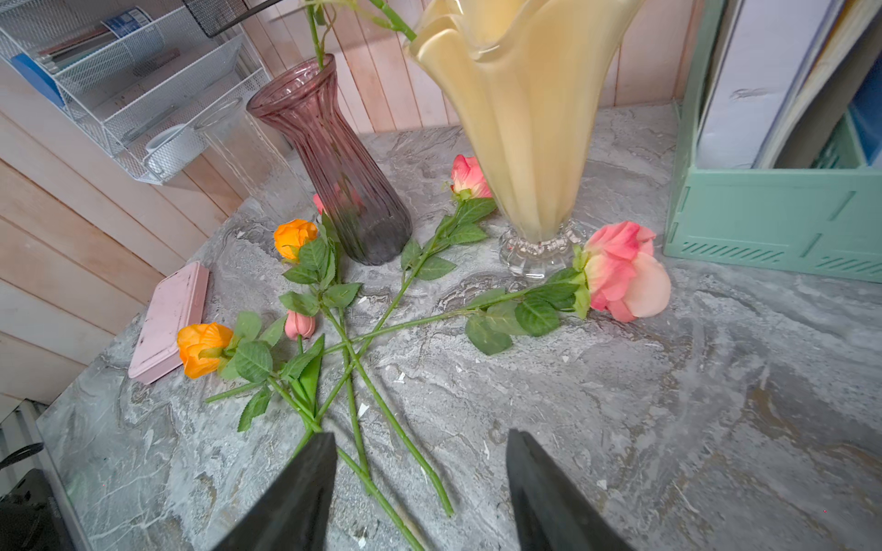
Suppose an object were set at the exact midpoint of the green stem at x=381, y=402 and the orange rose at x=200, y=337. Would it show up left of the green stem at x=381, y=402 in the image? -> Yes
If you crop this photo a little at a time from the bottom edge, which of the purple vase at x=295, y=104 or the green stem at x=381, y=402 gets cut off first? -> The green stem
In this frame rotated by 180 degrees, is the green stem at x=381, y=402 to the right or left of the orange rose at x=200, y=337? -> Left
